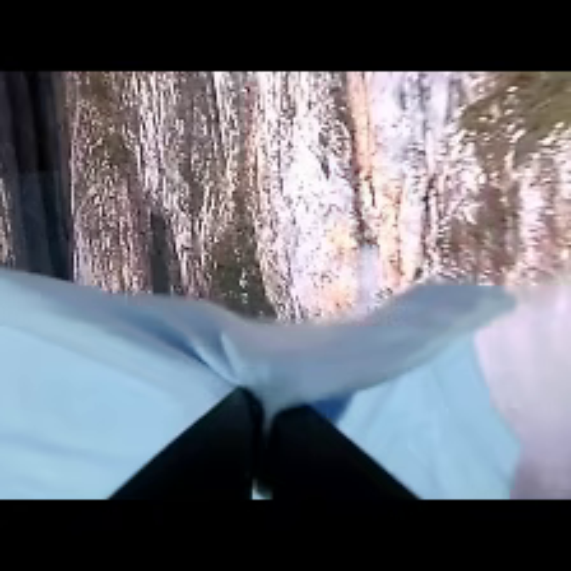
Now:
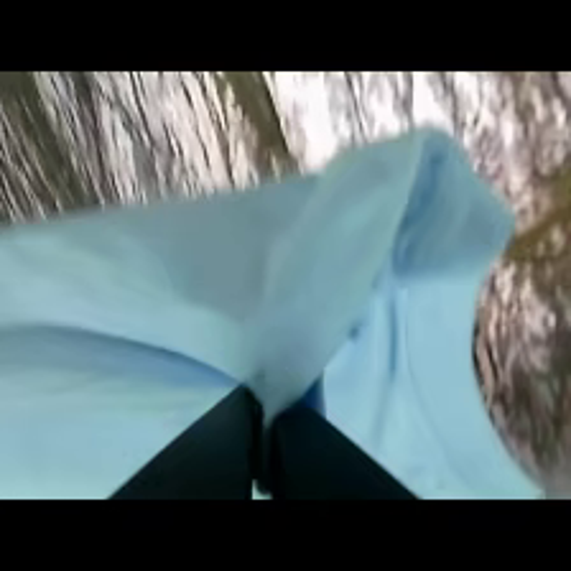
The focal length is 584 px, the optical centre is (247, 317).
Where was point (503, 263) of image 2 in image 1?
out of view
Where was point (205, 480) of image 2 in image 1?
on the gripper
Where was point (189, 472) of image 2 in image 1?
on the gripper
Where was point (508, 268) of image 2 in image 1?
out of view
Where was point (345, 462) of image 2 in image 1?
on the gripper
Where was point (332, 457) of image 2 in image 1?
on the gripper
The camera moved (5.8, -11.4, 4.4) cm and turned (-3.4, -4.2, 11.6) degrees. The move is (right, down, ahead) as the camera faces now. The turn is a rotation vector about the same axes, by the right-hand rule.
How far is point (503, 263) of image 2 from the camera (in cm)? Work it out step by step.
Match in image 1: out of view, so can't triangulate
Depth by eye ≈ 24.3 cm
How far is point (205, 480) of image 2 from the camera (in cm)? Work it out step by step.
Match in image 1: it moves with the camera, so can't triangulate
Depth by eye ≈ 10.3 cm
